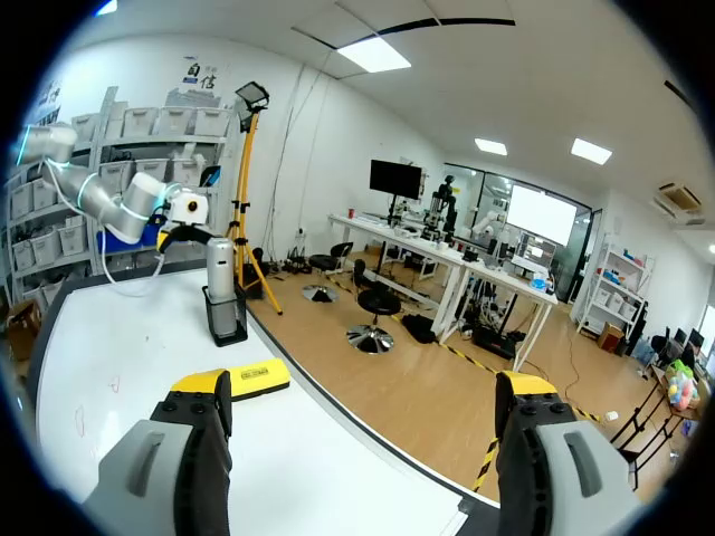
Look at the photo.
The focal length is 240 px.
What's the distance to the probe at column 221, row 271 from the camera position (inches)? Estimated at 13.9 inches.
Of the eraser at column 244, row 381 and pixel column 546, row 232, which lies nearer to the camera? I'd say the eraser at column 244, row 381.
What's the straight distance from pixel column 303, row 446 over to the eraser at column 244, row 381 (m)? Best guess: 0.129 meters.
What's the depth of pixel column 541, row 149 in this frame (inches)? About 107.8 inches from the camera.
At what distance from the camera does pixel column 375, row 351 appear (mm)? Looks like 1676 millimeters.
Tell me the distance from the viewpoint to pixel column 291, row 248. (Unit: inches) Roughly 116.2 inches.
